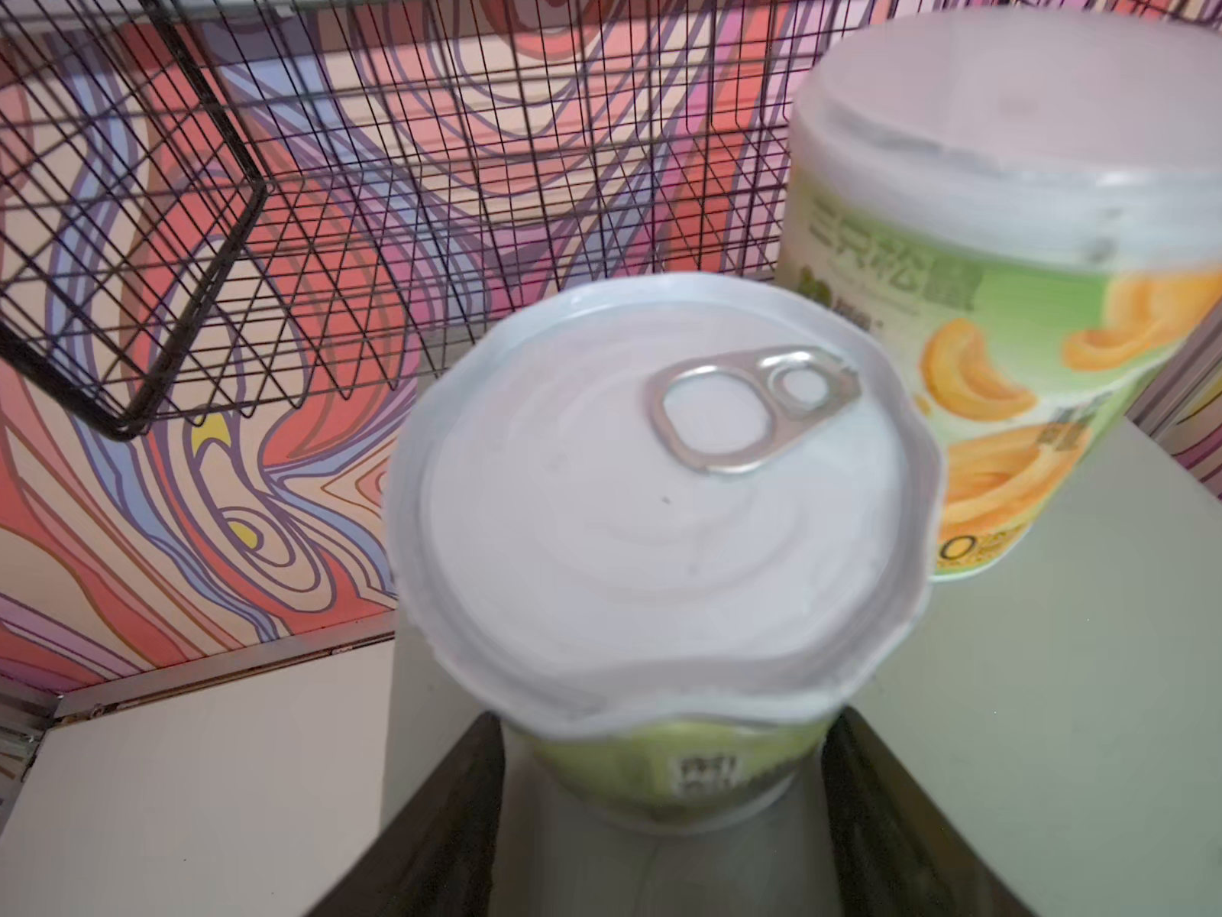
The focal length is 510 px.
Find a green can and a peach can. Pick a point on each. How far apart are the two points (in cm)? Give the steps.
Green can: at (638, 516), depth ~ 7.1 cm
Peach can: at (1035, 277), depth ~ 7.0 cm
Gap across the image ~ 6.2 cm
Depth gap = 7.1 - 7.0 = 0.1 cm
Straight-line distance = sqrt(gap across the image**2 + depth gap**2) = sqrt(6.2**2 + 0.1**2) = 6.2 cm
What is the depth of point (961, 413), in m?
0.088
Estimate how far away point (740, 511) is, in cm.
7.1
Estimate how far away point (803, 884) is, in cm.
9.0
